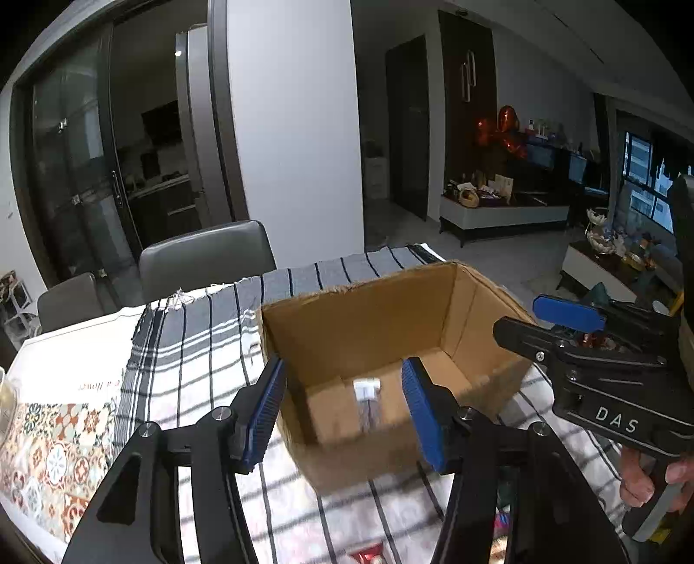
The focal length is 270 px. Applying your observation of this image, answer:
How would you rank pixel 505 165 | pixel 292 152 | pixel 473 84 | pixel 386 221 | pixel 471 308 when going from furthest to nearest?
pixel 386 221, pixel 505 165, pixel 473 84, pixel 292 152, pixel 471 308

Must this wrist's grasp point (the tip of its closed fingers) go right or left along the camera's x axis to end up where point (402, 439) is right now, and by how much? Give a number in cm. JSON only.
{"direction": "right", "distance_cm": 4.1}

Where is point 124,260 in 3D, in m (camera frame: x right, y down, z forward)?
(-1.272, -0.199, 1.156)

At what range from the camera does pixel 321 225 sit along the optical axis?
1.275 metres

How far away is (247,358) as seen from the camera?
1.183 feet

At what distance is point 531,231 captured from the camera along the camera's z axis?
89.91 inches

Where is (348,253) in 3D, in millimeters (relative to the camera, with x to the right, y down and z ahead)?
(29, -216, 1391)

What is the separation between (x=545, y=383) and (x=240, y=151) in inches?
50.51

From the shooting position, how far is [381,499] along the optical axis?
0.650ft

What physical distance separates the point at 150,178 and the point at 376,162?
9.184 feet

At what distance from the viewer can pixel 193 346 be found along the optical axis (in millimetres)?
381

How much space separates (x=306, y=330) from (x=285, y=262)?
3.772 feet

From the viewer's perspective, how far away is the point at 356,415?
0.887 feet

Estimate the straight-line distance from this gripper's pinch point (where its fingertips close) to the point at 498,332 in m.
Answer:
0.115

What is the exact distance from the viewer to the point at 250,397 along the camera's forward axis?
8.6cm

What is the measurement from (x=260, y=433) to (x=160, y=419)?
318mm

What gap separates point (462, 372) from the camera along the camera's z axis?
29.6cm

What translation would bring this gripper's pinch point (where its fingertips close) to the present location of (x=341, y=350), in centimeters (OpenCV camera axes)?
(-0.2, 2.5, 15.0)

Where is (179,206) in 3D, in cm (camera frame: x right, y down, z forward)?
(-187.4, -100.4, 251.1)

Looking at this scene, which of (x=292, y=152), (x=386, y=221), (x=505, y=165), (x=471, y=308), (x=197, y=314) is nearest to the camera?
(x=471, y=308)

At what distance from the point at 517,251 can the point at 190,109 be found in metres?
2.621

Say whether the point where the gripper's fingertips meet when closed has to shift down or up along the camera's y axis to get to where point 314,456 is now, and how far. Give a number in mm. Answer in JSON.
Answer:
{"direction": "down", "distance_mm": 60}

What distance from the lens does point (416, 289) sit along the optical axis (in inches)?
10.60

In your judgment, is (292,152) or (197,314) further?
(292,152)

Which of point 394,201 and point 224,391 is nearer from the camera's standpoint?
point 224,391

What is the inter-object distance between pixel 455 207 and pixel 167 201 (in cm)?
298.1

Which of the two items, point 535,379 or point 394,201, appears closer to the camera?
point 535,379
